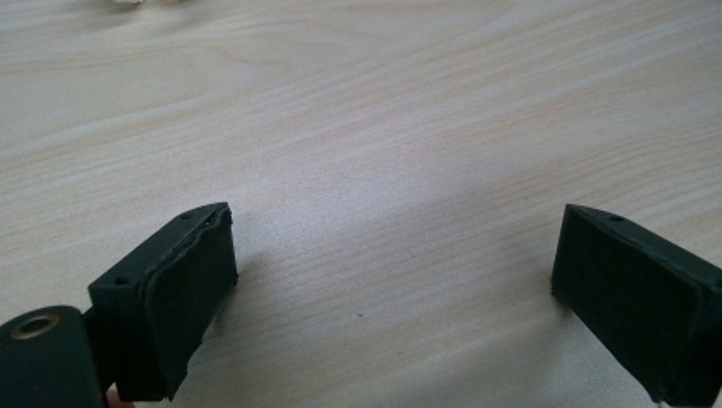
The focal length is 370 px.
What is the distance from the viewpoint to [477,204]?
0.111 m

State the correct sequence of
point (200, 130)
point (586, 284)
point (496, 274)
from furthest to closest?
point (200, 130)
point (496, 274)
point (586, 284)

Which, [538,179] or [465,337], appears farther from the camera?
[538,179]

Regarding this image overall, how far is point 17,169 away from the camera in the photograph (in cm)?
11.8

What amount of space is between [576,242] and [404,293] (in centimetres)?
4.3

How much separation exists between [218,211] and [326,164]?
0.042 metres

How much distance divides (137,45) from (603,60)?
179 mm

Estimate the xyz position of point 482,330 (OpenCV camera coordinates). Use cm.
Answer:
(3.1, 3.3, 9.5)

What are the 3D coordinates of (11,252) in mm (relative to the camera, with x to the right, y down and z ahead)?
(-101, 14, 106)

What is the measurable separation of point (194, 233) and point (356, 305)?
45mm

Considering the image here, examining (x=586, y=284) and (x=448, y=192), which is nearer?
(x=586, y=284)

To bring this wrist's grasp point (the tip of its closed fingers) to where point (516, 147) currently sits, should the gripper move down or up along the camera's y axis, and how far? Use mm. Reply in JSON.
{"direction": "up", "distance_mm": 26}

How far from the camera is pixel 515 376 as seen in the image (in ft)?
0.296

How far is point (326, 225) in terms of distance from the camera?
0.109 metres

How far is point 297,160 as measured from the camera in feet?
0.390

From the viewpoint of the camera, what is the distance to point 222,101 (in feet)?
0.428

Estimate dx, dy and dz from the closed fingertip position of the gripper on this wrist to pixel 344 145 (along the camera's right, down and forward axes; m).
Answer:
(-0.015, -0.027, 0.008)

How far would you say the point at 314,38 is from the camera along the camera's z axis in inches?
5.68

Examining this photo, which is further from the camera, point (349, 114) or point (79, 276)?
point (349, 114)

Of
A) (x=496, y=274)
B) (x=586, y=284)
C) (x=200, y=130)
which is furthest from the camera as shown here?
(x=200, y=130)

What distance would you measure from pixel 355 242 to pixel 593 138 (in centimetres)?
8.7

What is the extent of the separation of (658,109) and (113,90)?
193 millimetres

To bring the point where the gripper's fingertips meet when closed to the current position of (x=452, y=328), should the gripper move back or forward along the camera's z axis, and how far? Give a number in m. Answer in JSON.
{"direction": "back", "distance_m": 0.018}

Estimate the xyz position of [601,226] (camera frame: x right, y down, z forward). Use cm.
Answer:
(4.8, 0.5, 7.3)

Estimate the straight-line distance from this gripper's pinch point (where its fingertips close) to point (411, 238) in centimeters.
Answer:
0.9

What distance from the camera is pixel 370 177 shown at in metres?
0.116

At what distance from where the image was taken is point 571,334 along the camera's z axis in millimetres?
95
